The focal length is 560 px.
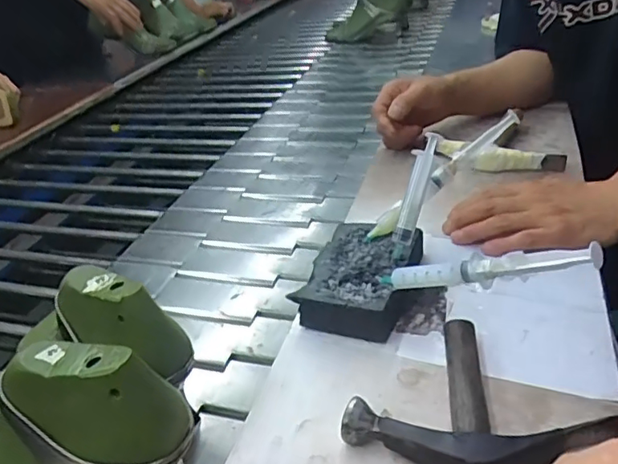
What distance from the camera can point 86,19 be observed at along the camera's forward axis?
147.6cm

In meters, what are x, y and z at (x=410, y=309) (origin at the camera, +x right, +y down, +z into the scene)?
(0.086, 0.066, 0.475)

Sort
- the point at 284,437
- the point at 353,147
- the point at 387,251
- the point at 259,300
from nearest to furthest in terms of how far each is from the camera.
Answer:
the point at 284,437 < the point at 387,251 < the point at 259,300 < the point at 353,147

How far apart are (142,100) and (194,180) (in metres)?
0.55

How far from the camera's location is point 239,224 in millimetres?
753

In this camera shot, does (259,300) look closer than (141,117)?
Yes

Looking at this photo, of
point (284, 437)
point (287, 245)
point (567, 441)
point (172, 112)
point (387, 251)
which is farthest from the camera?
point (172, 112)

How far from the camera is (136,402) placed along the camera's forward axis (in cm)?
35.1

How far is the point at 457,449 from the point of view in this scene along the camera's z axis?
33.4cm

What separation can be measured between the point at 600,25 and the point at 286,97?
0.68m

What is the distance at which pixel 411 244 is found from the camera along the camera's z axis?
47.8 cm

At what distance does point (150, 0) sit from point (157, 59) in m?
0.22

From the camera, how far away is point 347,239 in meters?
0.53

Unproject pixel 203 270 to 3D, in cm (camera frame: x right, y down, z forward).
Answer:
(-12.6, 4.6, 66.5)

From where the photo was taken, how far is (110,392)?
0.34m

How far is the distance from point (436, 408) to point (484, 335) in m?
0.08

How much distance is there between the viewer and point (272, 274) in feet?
2.10

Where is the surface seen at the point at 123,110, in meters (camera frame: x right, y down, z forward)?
(-0.425, -0.278, 1.276)

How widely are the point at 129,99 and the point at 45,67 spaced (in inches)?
15.14

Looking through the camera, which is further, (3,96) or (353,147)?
(3,96)

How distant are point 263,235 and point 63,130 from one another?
0.67 m

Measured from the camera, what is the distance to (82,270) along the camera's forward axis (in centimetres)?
44.6

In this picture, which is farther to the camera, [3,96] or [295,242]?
[3,96]
